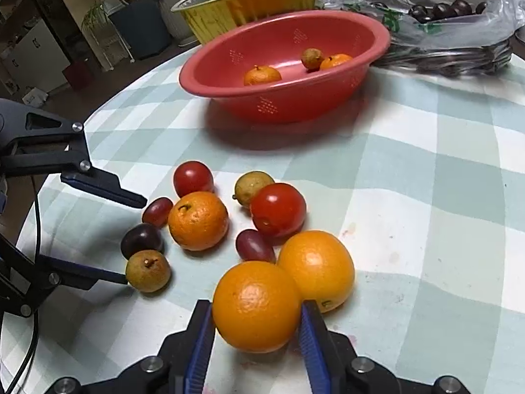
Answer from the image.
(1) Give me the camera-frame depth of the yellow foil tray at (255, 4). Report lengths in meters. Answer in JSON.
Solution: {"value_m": 0.278}
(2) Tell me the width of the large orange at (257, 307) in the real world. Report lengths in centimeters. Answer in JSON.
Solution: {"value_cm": 3.5}
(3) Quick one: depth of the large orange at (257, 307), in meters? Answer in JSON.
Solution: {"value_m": 0.106}
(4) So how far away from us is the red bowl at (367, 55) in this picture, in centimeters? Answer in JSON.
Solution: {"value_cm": 17.8}
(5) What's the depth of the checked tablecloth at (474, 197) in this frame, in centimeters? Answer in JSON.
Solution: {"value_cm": 15.6}
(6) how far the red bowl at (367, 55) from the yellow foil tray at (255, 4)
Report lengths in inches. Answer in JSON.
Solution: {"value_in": 7.5}
